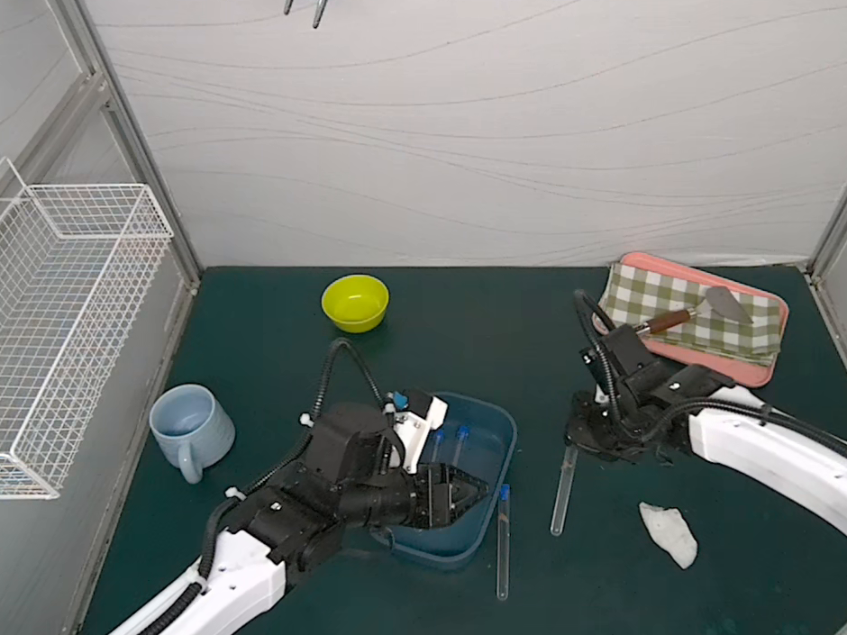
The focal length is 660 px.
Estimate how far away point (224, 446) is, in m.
0.98
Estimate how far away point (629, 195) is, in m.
1.15
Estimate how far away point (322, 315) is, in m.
1.11
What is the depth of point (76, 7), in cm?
87.1
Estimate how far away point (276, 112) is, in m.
1.03
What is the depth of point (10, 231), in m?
0.74
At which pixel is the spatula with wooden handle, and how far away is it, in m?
(722, 299), 1.186 m
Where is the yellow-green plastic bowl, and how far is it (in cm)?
(354, 303), 115.1 cm
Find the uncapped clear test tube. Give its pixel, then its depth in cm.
(505, 529), 90.9 cm
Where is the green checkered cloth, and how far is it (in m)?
(647, 294), 1.199 m
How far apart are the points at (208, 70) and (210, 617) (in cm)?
79.2
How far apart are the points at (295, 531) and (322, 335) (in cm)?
61.2
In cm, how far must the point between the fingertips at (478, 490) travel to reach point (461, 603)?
19.6
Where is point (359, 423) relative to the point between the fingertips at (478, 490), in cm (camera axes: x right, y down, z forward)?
-11.0, -9.8, -14.4
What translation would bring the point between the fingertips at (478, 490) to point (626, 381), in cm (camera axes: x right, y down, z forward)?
15.4, -13.3, -8.5
